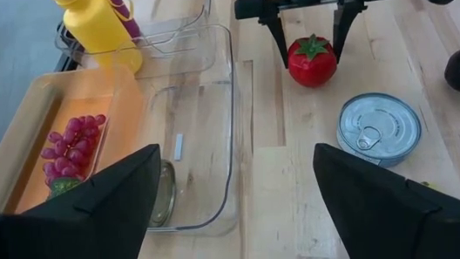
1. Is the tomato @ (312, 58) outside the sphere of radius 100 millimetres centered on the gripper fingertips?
yes
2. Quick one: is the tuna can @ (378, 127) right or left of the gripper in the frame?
right
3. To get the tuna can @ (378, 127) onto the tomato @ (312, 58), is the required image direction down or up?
up
